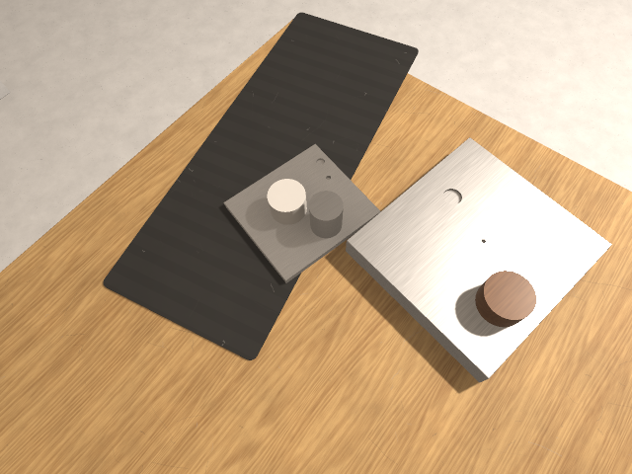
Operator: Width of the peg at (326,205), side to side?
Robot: ~3.8 centimeters.
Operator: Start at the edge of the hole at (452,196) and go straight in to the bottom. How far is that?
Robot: ~0.4 centimeters.
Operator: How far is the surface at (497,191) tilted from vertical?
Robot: ~90°.
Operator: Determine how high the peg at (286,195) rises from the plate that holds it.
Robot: ~3.2 centimeters.
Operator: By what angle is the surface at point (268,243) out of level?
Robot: ~0°.
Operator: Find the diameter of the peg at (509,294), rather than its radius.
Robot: ~5.1 centimeters.
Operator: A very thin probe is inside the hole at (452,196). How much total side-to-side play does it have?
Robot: ~2.2 centimeters.
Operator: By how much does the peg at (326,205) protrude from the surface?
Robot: ~4.5 centimeters.
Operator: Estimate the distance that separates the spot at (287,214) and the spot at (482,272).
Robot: ~22.4 centimeters.
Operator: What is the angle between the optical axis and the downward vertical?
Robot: ~26°.
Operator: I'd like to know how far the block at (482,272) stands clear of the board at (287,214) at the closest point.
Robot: ~0.6 centimeters.
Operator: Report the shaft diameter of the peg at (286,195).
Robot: ~4.5 centimeters.
